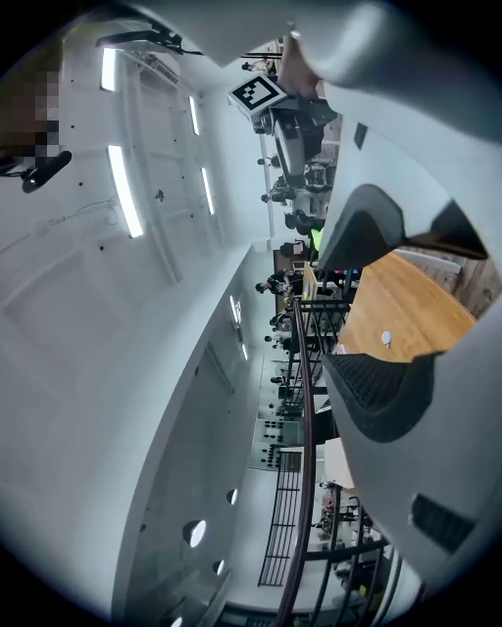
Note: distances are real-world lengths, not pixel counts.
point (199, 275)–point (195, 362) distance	2.26 m
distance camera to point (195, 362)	1.55 m
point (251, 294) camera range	6.11 m
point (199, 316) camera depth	2.02 m
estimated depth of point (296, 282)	2.77 m
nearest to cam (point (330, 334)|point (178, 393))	Point (178, 393)
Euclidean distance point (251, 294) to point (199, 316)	4.25 m
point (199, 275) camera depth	3.25 m
